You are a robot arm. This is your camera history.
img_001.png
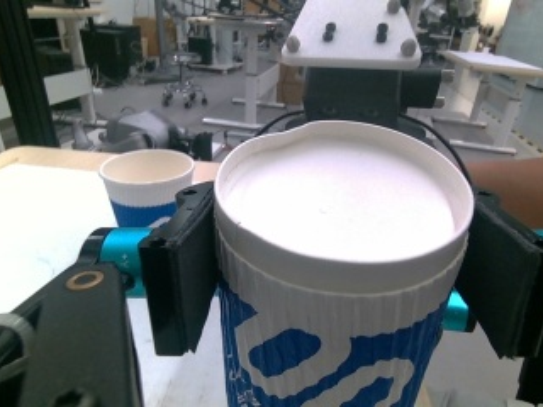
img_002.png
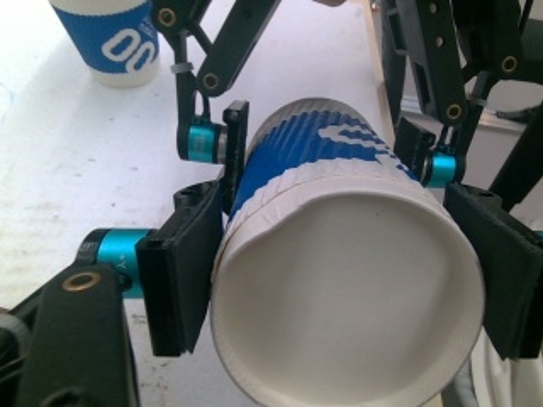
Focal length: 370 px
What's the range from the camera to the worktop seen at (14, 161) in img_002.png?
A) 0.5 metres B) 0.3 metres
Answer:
B
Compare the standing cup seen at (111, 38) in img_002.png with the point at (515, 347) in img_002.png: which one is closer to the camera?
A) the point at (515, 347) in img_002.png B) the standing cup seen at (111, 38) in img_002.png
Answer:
A
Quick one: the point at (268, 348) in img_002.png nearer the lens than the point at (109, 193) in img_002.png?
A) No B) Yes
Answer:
B
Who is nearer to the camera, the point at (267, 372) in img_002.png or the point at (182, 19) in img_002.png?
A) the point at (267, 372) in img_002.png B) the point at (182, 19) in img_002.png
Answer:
A
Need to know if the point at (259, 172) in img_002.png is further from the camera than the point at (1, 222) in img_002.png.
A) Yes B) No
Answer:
B
